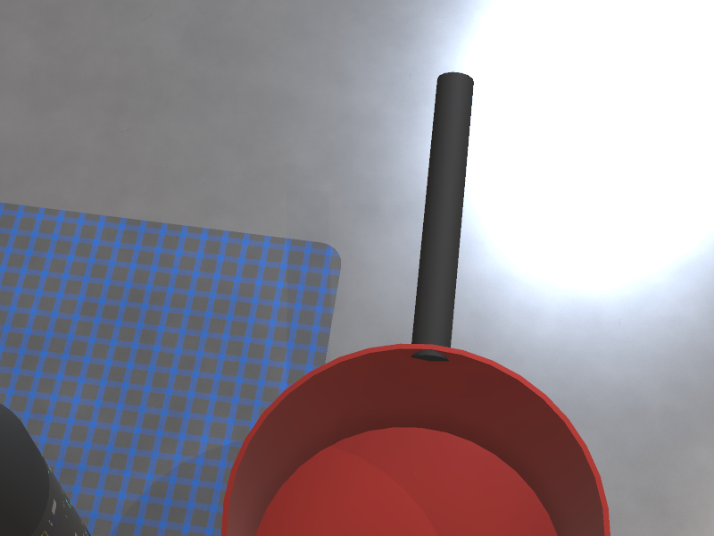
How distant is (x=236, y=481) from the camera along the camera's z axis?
2.236ft

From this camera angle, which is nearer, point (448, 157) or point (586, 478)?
point (586, 478)

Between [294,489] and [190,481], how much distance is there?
64 mm

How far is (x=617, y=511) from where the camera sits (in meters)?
0.786

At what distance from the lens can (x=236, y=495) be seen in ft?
2.257

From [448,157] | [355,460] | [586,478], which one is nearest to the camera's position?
[586,478]

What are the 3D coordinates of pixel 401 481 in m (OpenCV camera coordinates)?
(0.027, 0.131, 0.789)

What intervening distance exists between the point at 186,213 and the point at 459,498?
0.270m

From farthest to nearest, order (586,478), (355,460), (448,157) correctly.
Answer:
(355,460) > (448,157) > (586,478)

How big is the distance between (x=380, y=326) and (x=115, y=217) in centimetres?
19.8

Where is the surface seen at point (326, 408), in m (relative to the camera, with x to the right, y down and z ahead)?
(-0.018, 0.082, 0.748)

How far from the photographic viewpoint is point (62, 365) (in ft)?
2.719

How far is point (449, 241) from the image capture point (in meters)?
0.730

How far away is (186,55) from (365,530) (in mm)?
380

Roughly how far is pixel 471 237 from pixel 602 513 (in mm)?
261

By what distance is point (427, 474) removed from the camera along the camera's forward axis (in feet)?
2.595

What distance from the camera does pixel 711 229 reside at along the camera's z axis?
88.0 centimetres

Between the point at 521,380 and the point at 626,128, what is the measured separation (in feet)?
0.949

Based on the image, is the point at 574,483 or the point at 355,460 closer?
the point at 574,483

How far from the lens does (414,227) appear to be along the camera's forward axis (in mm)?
879

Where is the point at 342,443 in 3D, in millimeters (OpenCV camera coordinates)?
(-9, 109, 800)

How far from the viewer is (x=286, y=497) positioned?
78.4cm

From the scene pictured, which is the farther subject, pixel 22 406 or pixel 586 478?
pixel 22 406
